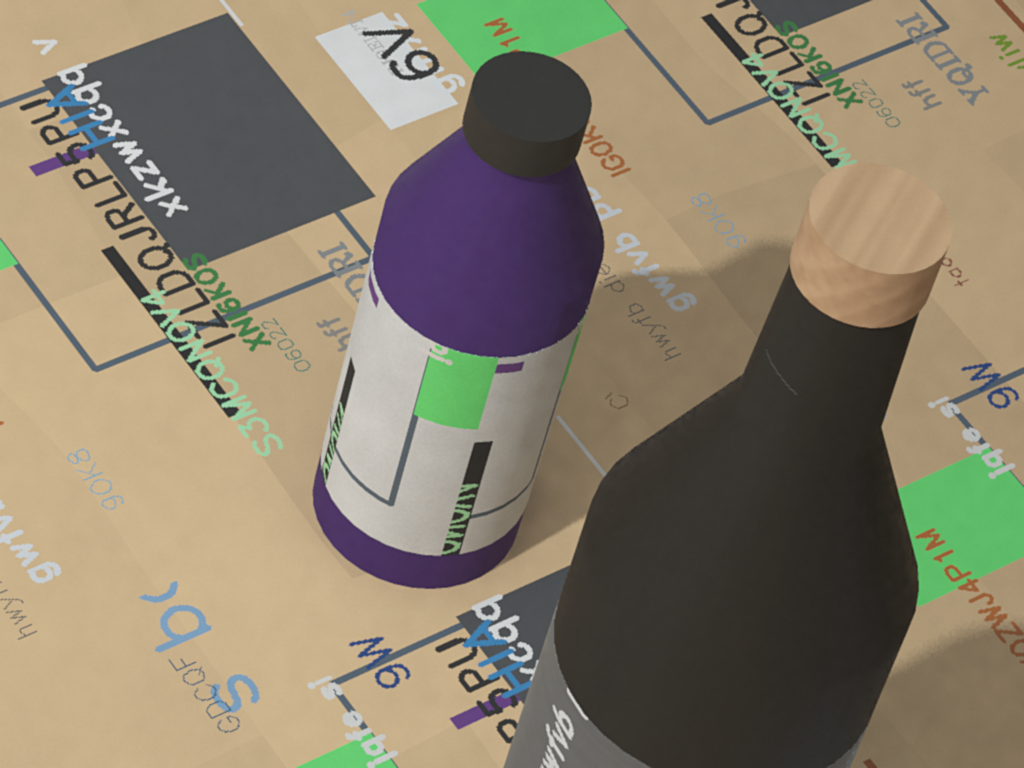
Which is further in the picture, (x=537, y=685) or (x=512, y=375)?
(x=512, y=375)

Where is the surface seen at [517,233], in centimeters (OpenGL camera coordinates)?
(0.1, 3.7, -116.7)

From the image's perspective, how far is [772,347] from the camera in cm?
98.6

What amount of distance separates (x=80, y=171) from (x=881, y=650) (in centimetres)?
37.9

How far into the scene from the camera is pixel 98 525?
4.120 feet

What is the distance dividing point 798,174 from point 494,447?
20.4 cm

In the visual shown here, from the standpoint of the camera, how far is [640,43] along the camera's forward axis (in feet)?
4.619

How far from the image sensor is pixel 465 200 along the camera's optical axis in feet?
3.828

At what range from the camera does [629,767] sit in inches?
41.59

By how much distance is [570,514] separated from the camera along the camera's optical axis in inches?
50.74

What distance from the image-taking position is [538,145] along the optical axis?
1.148 meters

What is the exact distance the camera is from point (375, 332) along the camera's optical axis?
1.204 meters

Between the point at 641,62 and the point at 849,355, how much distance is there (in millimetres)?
440

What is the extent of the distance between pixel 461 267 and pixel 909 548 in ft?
0.578

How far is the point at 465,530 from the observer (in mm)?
1245

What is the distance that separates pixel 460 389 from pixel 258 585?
9.3 cm

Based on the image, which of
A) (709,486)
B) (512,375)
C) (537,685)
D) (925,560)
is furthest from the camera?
(925,560)

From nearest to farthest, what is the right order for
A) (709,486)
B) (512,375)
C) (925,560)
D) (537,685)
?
(709,486) → (537,685) → (512,375) → (925,560)

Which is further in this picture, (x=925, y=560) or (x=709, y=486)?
(x=925, y=560)

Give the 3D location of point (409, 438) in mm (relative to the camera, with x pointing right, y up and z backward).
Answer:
(-26, -14, -1218)

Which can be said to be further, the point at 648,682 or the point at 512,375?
the point at 512,375

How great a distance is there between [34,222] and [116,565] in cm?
12.0

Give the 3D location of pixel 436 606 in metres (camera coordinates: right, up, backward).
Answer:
(-0.020, -0.059, -1.260)
